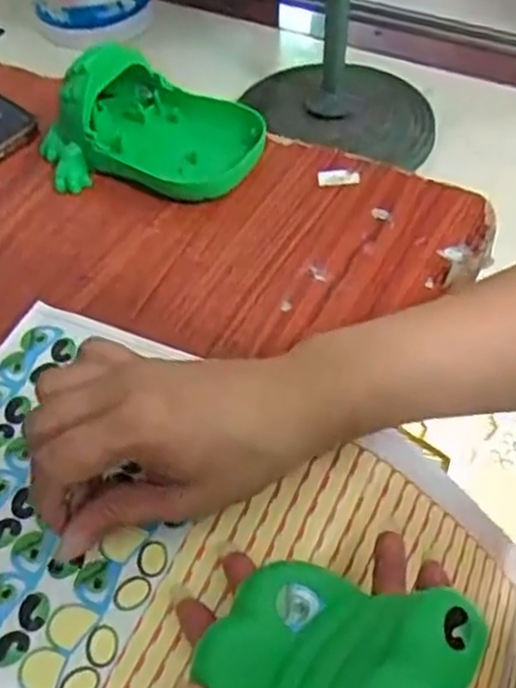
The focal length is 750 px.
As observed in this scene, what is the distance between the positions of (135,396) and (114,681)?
112 millimetres

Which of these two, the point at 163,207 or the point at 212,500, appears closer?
the point at 212,500

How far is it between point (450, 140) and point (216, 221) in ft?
3.849

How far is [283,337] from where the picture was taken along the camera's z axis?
39.3cm

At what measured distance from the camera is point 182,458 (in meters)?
0.283

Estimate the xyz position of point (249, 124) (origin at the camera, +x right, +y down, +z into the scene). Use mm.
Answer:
(-6, -139, 487)

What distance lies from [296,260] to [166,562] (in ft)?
0.620

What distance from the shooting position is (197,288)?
0.416 m

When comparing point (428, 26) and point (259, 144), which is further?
point (428, 26)

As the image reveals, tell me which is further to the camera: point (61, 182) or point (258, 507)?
point (61, 182)

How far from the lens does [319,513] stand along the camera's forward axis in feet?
1.063

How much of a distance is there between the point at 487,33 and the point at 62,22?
887 millimetres

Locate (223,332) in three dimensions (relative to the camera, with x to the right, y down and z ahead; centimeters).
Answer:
(-1.8, -0.6, 39.8)

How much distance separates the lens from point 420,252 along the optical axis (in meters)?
0.426

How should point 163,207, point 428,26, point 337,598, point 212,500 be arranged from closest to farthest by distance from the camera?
point 337,598, point 212,500, point 163,207, point 428,26

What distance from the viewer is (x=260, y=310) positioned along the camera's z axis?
40.2cm

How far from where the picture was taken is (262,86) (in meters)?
1.290

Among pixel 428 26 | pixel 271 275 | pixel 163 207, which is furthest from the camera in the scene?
pixel 428 26

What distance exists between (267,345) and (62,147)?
0.204 m

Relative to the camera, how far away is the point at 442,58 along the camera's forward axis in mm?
1622

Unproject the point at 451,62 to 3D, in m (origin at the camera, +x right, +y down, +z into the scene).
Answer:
(0.404, -0.586, 1.625)

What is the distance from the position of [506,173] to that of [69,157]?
4.006ft

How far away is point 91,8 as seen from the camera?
5.083 ft
